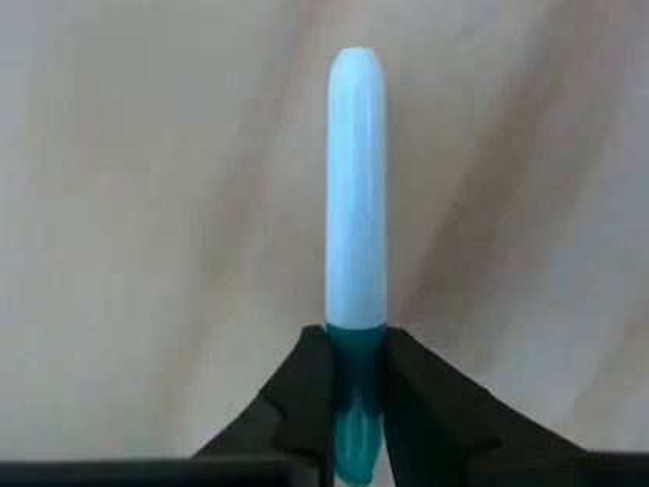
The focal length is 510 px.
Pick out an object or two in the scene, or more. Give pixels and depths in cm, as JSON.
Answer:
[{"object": "white marker", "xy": [356, 192], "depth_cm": 9.2}]

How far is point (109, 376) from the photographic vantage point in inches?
5.12

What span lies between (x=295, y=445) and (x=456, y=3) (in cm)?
8.6

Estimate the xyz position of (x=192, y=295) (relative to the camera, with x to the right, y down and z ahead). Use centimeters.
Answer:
(-3.2, 1.3, 12.1)

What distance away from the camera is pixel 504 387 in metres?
0.12

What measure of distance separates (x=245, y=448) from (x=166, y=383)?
77 mm

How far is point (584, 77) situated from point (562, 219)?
0.093ft

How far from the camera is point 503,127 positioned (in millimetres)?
105

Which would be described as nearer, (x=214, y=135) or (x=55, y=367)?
(x=214, y=135)

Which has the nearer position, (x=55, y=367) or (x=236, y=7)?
(x=236, y=7)

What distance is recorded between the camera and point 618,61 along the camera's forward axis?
0.328ft

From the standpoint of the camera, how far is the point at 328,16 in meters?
0.10

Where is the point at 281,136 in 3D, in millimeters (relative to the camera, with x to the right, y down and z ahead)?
(-9, -23, 110)

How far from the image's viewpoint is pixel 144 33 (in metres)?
0.11

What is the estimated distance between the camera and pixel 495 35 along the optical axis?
10.1 centimetres

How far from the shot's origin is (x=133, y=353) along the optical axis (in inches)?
5.01

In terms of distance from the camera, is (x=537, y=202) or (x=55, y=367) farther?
(x=55, y=367)

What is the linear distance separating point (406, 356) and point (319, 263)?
3.4 cm
